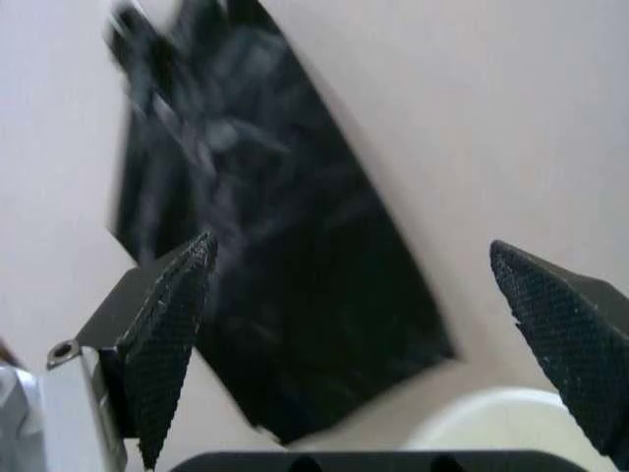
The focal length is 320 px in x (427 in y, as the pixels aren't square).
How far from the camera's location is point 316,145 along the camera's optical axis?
36.5 cm

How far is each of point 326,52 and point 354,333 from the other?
280mm

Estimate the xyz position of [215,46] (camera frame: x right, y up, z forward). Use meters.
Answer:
(-0.113, 0.171, 0.377)

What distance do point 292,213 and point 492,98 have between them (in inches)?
10.57

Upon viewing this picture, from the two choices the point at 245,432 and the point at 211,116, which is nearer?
the point at 211,116

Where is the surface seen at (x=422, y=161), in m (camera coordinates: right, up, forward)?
(0.148, 0.076, 0.420)

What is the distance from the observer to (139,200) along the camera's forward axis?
0.42 m

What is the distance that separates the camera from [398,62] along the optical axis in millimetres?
394

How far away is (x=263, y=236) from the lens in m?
0.41

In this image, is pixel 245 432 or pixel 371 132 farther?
pixel 245 432

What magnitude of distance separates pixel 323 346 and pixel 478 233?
0.797 feet

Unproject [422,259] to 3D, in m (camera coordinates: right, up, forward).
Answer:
(0.159, -0.022, 0.453)

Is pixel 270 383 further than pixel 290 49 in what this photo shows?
Yes

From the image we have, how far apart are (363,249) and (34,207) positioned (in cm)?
56.2

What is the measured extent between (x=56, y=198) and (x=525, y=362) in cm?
77.5

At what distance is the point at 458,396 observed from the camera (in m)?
0.50

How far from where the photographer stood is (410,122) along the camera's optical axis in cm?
41.0

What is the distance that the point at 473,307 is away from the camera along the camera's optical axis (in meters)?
0.46

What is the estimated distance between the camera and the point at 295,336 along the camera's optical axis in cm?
45.8

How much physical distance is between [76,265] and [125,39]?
33.1 cm

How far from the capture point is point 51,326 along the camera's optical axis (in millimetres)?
611
